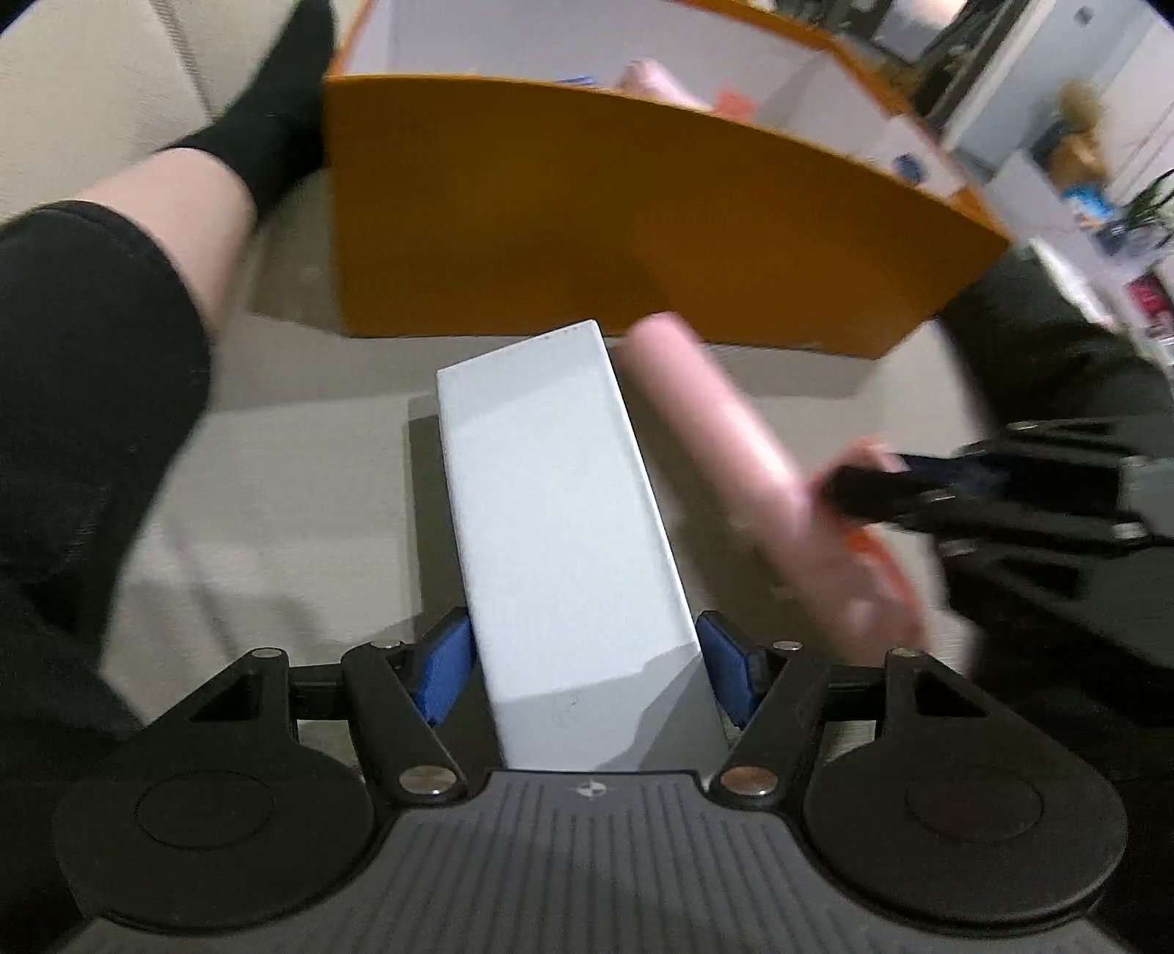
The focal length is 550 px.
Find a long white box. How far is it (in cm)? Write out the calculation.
Position in the image: (566, 514)
Opposite edges: (466, 595), (668, 541)
Size in pixels = sqrt((668 - 466)^2 + (595 - 541)^2) = 209 px
Real size: about 5.1 cm
Depth = focal length * real size / size in pixels = 550 * 5.1 / 209 = 13.4 cm
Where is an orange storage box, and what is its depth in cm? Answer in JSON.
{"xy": [588, 221], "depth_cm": 17.5}
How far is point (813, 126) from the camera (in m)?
0.29
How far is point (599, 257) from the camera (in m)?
0.19
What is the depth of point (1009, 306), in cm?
31.1
